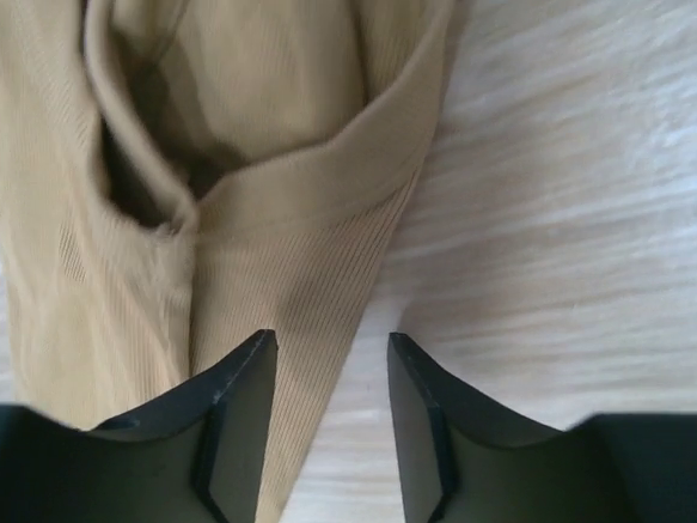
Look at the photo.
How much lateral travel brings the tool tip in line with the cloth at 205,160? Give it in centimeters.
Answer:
Roughly 3.8 centimeters left.
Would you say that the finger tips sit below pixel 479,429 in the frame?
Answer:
No.
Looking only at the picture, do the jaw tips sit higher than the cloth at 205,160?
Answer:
No.
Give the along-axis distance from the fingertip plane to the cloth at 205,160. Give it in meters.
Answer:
0.038 meters along the approach axis.
